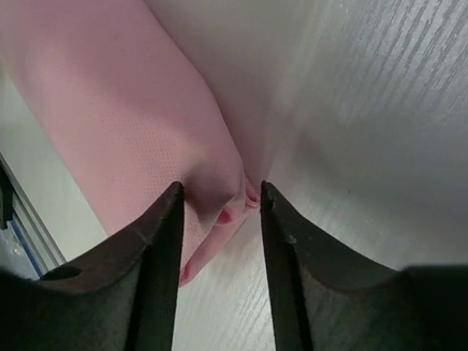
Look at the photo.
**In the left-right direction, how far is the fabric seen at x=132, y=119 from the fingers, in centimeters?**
left by 3.4

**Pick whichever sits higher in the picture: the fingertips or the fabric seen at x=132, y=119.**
the fabric seen at x=132, y=119

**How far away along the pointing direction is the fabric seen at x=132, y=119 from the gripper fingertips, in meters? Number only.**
0.028

